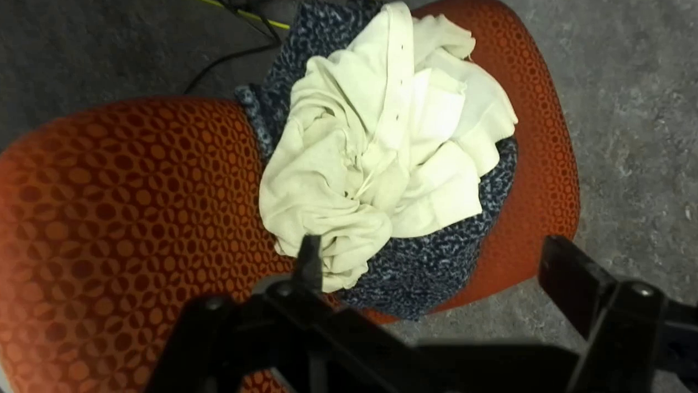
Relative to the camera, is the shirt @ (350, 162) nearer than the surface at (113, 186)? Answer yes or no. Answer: No.
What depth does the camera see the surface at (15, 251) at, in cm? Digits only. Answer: 26.6
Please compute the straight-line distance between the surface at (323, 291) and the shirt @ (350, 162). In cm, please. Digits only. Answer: 17.9
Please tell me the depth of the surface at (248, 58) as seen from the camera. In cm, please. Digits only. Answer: 115.0
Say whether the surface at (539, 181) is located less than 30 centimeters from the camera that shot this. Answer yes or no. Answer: No.
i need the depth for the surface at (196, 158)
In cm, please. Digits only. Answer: 37.4
